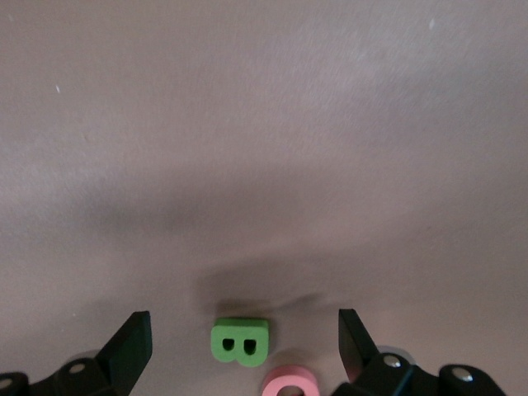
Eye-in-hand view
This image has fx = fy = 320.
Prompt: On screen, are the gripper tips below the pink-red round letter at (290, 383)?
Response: No.

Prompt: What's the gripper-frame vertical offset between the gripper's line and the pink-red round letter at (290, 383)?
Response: Down by 4.4 cm.

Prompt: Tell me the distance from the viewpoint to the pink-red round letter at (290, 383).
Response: 17.7 cm.

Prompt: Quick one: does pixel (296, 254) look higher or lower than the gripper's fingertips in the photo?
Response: Higher.

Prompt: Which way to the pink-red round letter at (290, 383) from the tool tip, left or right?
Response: Right.

